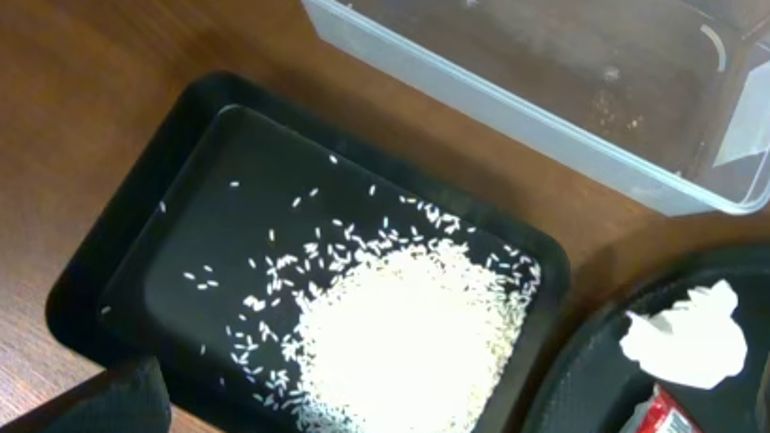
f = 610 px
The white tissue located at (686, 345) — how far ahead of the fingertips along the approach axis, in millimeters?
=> 222 millimeters.
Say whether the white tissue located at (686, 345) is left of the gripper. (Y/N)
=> N.
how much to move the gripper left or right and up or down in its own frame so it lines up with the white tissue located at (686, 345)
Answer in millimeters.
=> 135 millimeters to the right, 193 millimeters down.
